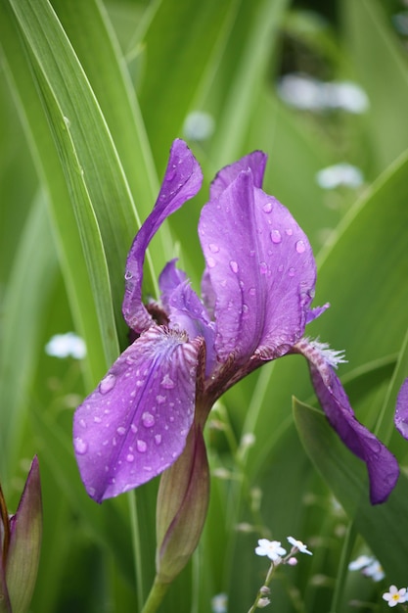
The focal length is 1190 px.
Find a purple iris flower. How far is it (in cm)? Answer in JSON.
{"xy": [211, 334], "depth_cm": 30.5}
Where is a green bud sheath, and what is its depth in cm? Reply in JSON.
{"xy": [181, 507], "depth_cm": 30.7}
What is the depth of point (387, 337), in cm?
38.1
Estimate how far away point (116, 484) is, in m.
0.271
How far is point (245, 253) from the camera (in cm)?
29.3
